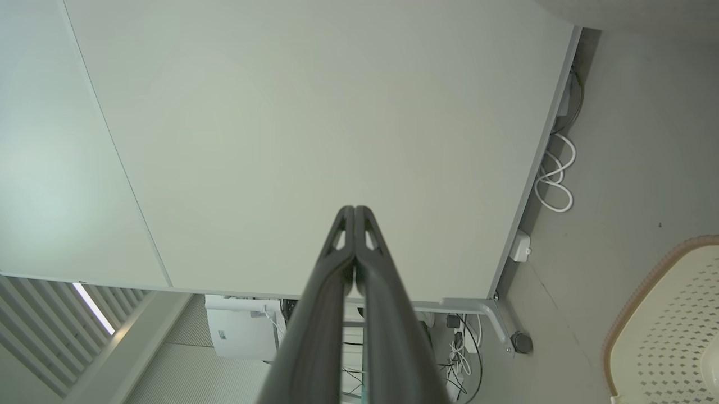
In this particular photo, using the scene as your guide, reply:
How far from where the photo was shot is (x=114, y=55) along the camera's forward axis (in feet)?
2.03

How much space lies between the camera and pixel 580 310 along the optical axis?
637 millimetres

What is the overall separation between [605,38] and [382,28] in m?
0.49

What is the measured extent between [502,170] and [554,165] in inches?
6.04

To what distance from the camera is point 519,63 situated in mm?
609

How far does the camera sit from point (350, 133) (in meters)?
0.70

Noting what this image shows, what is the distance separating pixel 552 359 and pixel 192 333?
2.95 metres

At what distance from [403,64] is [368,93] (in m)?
0.10

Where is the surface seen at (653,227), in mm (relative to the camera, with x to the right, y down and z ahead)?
(536, 51, 467)

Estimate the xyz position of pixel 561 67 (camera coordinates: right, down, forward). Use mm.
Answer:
(467, -302, 607)

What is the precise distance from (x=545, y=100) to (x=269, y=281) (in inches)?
39.07

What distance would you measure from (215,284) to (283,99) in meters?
0.73

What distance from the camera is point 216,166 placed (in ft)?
2.50

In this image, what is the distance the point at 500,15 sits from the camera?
0.56 m

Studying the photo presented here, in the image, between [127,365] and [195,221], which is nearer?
[195,221]

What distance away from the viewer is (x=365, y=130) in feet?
2.29

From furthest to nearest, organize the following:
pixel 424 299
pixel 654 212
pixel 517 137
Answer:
pixel 424 299
pixel 517 137
pixel 654 212

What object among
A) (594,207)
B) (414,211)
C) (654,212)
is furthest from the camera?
(414,211)

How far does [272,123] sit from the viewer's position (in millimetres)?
698

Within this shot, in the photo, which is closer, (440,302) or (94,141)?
(94,141)

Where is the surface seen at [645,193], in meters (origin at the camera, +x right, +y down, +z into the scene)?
(0.537, -0.010, 0.485)

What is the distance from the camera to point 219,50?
0.62 metres
